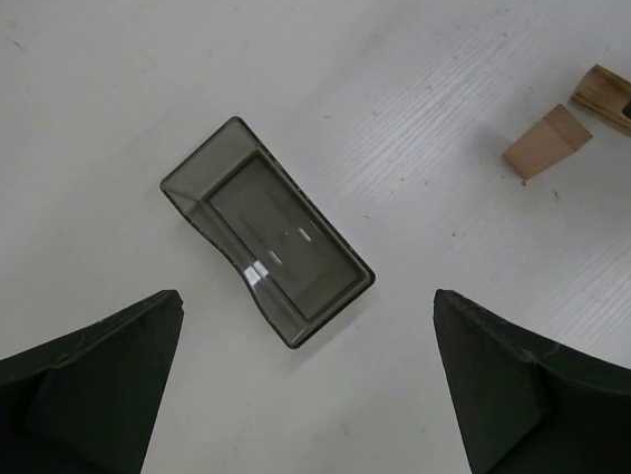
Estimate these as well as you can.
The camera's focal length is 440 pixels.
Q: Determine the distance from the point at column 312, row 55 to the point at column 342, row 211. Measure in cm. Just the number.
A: 14.1
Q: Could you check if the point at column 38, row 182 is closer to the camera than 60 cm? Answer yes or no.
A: Yes.
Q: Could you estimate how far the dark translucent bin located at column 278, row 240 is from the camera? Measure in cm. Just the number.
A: 37.6
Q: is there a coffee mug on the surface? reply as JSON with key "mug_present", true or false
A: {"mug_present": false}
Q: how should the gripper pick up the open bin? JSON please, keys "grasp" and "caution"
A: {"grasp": "pinch one side wall at the rim, one finger inside and one outside", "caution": "use light force so the thin wall doesn't flex or crack"}
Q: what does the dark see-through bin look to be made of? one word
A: Plastic
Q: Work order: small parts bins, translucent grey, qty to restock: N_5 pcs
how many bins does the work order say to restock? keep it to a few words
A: N_5 pcs
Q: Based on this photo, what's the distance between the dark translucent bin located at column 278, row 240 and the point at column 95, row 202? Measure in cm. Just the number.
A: 17.5
